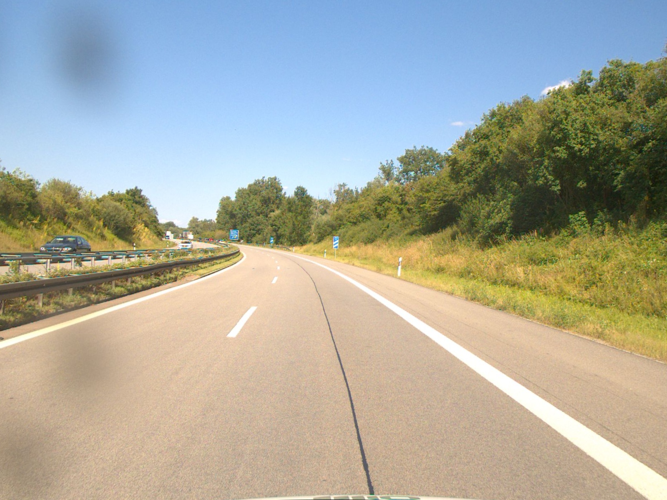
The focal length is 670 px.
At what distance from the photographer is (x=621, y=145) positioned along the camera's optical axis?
89.5 ft

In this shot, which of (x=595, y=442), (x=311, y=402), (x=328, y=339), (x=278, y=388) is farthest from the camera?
(x=328, y=339)

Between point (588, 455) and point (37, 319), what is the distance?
12.3 metres

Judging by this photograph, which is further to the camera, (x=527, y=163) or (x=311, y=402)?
(x=527, y=163)

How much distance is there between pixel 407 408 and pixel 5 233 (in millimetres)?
56869

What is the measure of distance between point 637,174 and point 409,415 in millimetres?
24274

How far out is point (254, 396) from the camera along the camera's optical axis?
7.04 meters

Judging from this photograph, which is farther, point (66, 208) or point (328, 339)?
point (66, 208)

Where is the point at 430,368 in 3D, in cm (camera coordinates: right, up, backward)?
(126, -146, -874)

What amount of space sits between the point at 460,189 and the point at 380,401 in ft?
175

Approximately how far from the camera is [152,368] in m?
8.70

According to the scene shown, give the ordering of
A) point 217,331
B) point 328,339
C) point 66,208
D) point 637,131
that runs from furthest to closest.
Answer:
point 66,208 → point 637,131 → point 217,331 → point 328,339

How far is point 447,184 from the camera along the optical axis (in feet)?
193

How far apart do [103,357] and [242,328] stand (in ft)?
12.6

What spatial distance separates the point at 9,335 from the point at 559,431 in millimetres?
10065

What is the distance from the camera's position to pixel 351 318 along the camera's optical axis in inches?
581

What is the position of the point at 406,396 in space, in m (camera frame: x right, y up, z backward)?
(0.76, -1.46, -7.05)

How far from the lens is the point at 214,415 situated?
20.6 ft

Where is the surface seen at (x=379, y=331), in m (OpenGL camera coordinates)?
(0.87, -1.45, -12.58)

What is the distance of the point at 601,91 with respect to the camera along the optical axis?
27.8 m

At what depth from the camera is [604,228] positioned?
2856 cm

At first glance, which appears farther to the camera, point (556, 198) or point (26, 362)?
point (556, 198)

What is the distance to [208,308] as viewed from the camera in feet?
56.1
